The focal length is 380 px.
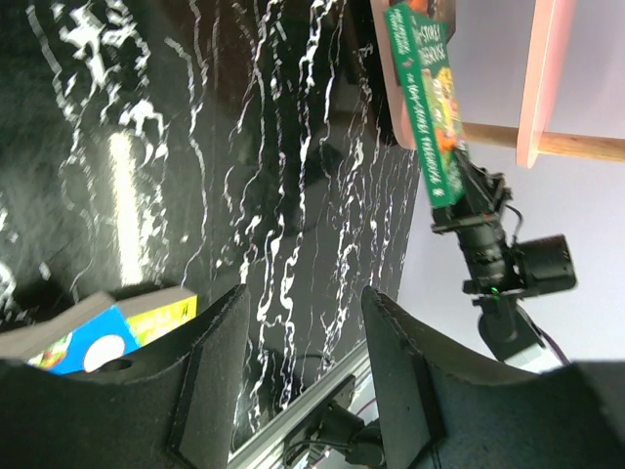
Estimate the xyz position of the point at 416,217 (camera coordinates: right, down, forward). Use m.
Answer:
(0.207, -0.042, 0.770)

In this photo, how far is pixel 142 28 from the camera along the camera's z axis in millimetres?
240

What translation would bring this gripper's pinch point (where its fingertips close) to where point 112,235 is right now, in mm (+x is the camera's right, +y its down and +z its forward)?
(-137, -21, 111)

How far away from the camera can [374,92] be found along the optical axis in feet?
1.660

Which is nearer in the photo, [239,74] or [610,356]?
[239,74]

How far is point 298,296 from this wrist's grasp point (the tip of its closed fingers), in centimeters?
33.8

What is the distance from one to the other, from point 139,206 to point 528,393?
0.274m

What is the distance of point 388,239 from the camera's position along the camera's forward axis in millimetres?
686

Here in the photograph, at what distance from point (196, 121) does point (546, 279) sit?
0.437 meters

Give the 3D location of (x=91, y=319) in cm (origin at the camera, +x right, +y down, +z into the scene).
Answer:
(-12.6, 4.6, 21.4)

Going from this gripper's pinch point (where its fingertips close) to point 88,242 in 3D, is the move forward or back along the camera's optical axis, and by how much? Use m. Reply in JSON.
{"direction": "forward", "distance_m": 0.099}

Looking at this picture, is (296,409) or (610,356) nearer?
(296,409)

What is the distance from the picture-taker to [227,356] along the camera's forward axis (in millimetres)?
101

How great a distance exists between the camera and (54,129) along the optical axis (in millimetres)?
215

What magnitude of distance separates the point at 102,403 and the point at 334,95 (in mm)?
431

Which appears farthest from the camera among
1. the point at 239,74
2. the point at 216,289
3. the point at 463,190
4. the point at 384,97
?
the point at 384,97

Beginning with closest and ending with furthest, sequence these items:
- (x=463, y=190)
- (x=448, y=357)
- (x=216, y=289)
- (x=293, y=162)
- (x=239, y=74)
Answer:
(x=448, y=357), (x=239, y=74), (x=216, y=289), (x=293, y=162), (x=463, y=190)

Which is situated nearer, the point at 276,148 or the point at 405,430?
the point at 405,430

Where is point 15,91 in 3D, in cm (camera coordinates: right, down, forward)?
(-15.6, -7.7, 19.6)

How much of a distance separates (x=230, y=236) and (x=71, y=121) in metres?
0.163

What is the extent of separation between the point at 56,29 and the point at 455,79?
0.638 m

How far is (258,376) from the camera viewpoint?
1.489 ft

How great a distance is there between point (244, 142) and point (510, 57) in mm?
524

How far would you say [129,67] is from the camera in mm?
240

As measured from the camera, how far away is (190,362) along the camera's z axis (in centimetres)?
7.3

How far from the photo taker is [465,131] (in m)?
0.599

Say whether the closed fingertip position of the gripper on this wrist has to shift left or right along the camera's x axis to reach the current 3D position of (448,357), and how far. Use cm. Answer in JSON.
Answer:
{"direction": "right", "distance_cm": 2.9}
